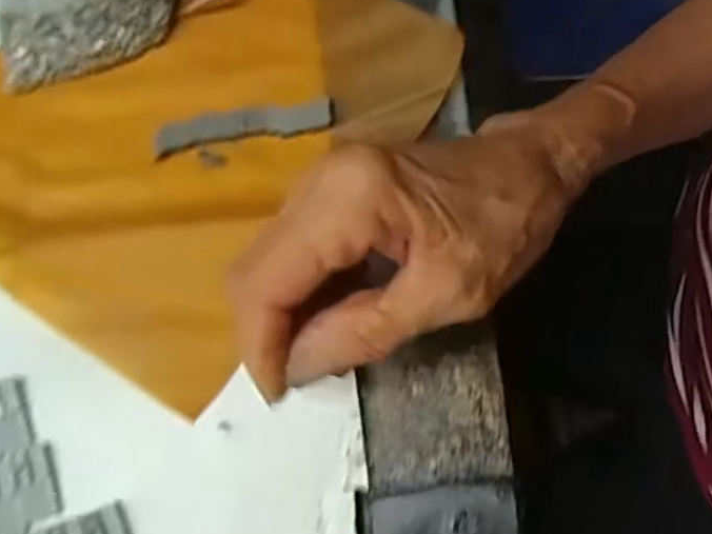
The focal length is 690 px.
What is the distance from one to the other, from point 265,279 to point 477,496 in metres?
0.122

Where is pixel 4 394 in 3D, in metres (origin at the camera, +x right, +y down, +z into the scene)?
(-0.133, 0.050, 0.291)

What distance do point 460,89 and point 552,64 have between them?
91.9 cm

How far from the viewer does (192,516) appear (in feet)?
0.879

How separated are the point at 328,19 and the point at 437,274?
0.173m

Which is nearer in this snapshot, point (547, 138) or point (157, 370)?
point (547, 138)

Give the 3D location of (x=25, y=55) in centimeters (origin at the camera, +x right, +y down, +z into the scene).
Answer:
(-13.8, -9.0, 32.9)

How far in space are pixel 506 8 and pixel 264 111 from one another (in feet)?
2.933

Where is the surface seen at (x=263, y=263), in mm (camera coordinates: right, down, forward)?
(-24, 0, 194)

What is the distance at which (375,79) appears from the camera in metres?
0.304

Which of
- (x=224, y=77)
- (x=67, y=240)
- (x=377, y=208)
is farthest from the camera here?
(x=224, y=77)

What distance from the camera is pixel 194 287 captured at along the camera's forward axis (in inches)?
11.22

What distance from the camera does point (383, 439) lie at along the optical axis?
0.268m

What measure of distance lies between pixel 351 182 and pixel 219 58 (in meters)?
0.170

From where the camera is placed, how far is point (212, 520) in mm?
267

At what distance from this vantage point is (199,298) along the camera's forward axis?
0.284m

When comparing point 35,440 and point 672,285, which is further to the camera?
point 672,285

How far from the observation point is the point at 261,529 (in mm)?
263

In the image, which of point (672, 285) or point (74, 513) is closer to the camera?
point (74, 513)

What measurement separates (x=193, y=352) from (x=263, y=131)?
9.9 centimetres

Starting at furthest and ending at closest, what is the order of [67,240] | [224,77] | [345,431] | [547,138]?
1. [224,77]
2. [67,240]
3. [345,431]
4. [547,138]

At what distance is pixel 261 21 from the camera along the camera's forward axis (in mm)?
330

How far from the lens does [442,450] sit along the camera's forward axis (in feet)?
0.871
